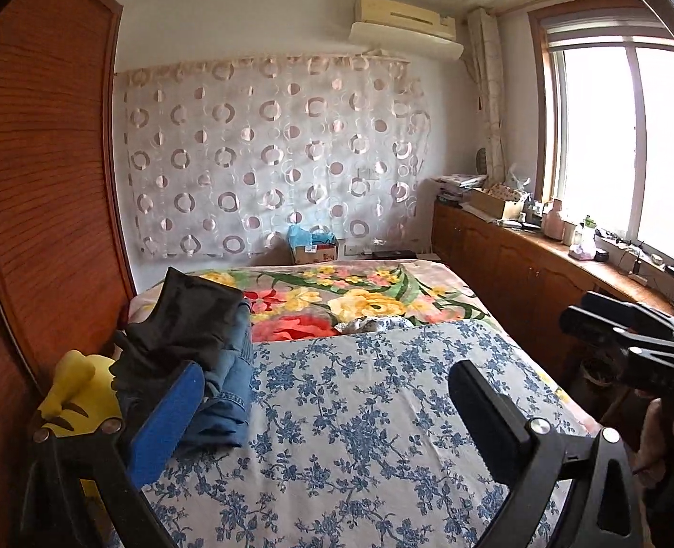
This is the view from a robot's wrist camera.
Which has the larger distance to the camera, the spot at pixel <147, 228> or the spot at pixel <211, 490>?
spot at pixel <147, 228>
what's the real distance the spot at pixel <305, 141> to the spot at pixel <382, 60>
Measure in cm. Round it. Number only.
86
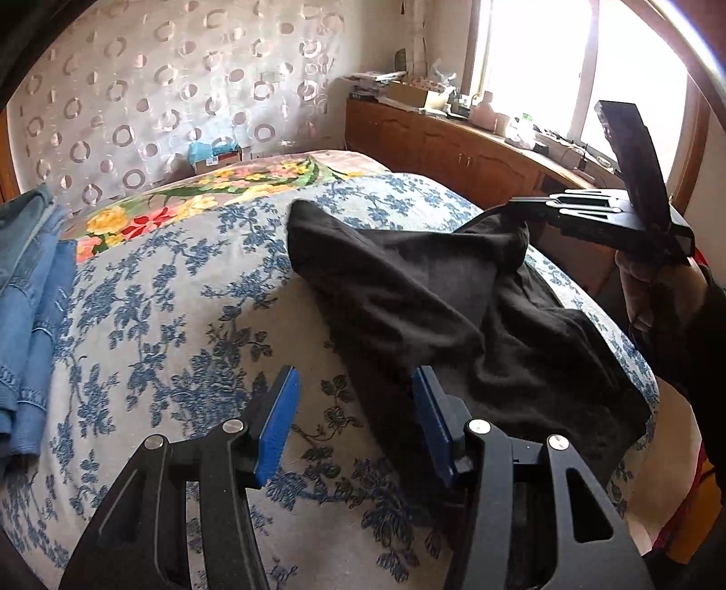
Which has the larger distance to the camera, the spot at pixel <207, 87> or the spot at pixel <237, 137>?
spot at pixel <237, 137>
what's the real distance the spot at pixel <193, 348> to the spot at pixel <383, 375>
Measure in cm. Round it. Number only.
12
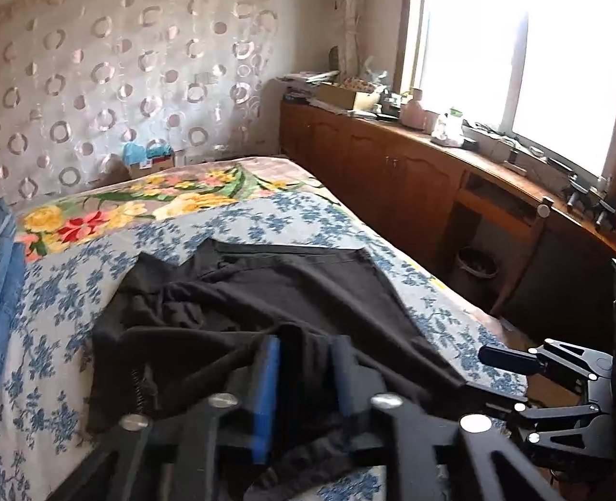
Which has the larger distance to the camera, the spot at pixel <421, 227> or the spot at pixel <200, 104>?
spot at pixel <200, 104>
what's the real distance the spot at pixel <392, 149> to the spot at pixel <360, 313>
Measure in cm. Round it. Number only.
131
